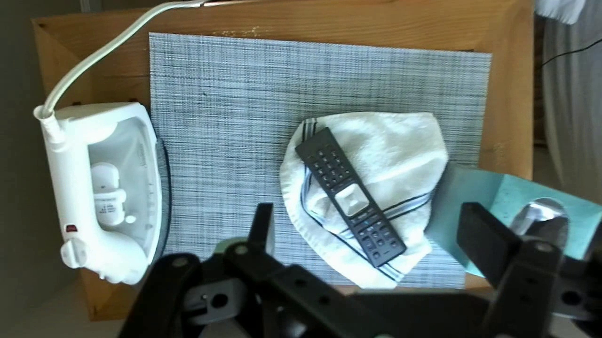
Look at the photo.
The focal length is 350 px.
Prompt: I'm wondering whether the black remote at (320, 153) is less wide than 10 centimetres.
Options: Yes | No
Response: Yes

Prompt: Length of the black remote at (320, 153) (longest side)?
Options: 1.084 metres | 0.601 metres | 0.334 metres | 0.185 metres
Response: 0.185 metres

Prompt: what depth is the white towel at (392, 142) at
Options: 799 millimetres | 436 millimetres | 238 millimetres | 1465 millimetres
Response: 436 millimetres

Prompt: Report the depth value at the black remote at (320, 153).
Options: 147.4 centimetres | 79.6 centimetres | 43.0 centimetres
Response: 43.0 centimetres

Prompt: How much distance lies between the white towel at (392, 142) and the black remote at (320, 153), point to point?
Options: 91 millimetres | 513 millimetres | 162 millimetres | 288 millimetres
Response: 91 millimetres

